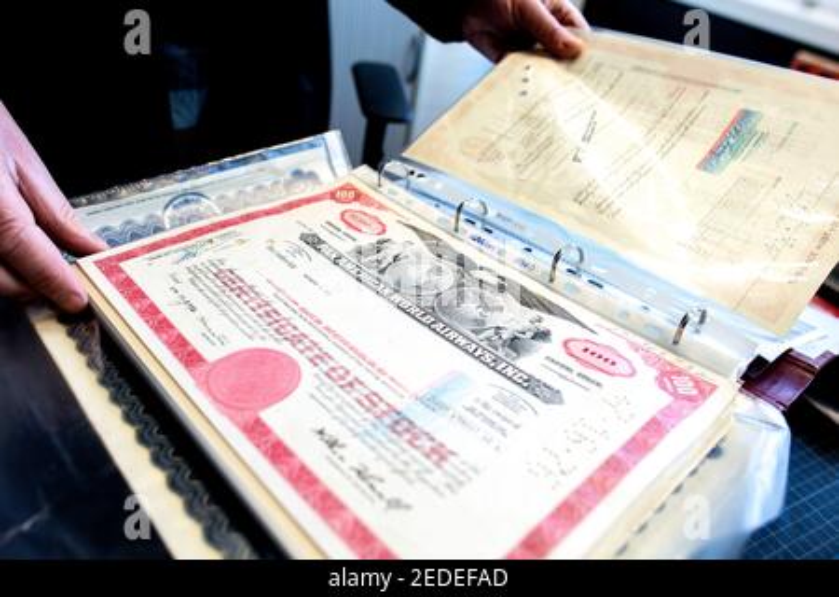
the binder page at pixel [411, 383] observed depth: 15.1 inches.
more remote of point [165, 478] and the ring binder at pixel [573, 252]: The ring binder at pixel [573, 252].
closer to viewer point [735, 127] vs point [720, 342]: Point [720, 342].
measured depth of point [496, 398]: 15.0 inches.
